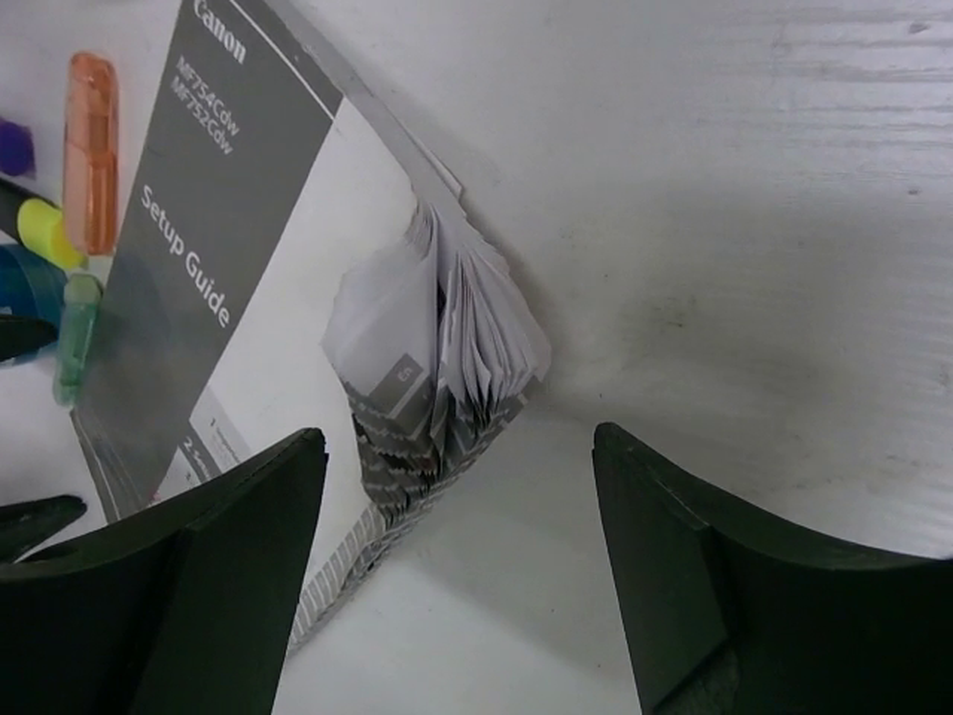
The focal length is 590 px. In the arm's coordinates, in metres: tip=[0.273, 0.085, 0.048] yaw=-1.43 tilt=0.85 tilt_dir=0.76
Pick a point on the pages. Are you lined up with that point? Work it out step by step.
Pages: pixel (447, 335)
Going straight down, the gripper lands at: (458, 437)
Offset right in the image ≈ 0.006 m
Offset up in the image ≈ 0.027 m
Image right, in the arm's axes = (cos(yaw), sin(yaw)) = (cos(-1.43), sin(-1.43)) = (0.140, -0.990)
Image up, in the arm's axes = (-sin(yaw), cos(yaw)) = (0.990, 0.140)
Move = offset right · image right + offset up · image up = 0.006 · (0.140, -0.990) + 0.027 · (0.990, 0.140) = (0.028, -0.002) m
Goal = tip + move = (0.273, 0.085) + (0.028, -0.002) = (0.301, 0.083) m
Length of the move = √(0.028² + (-0.002)²) = 0.028 m
Lined up (within 0.02 m)? 0.028 ≥ 0.02, so no
